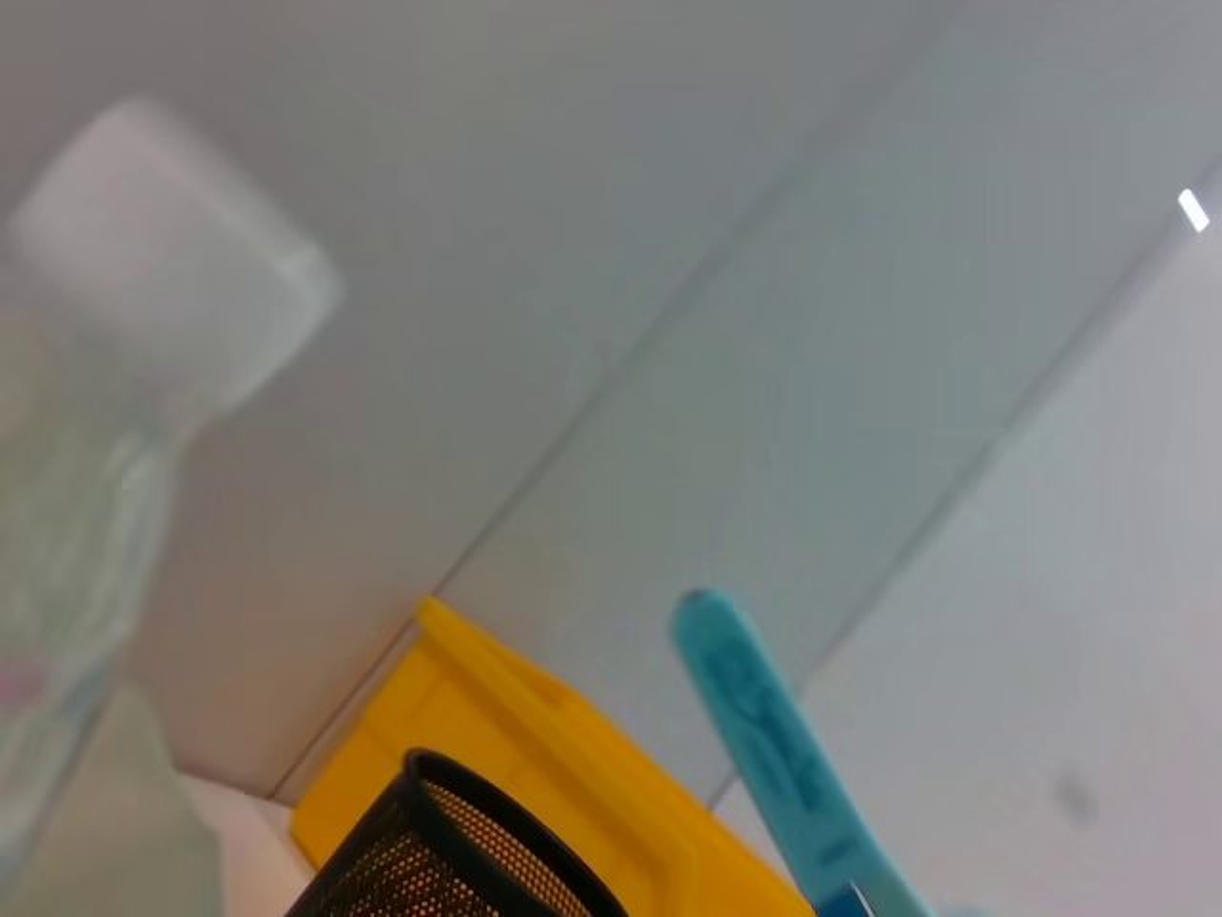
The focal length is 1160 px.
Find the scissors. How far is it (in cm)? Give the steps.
Location: (764, 742)
Edge pixels: (750, 792), (820, 749)
Size in the image = sqrt((820 - 750)^2 + (792 - 749)^2) = 82 px
Actual size ≈ 1.7 cm
Distance = focal length * actual size / size in the image = 1160 * 1.7 / 82 = 24.0 cm
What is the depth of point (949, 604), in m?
0.869
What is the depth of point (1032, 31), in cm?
65.2
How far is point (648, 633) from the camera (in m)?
0.705
